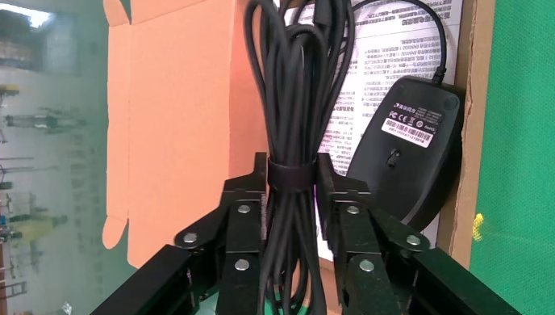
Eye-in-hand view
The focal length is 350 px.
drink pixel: no drink in view
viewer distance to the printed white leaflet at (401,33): 22.9 centimeters
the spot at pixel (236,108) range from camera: 29.8 centimeters
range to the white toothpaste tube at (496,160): not in view
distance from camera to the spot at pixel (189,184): 34.4 centimeters
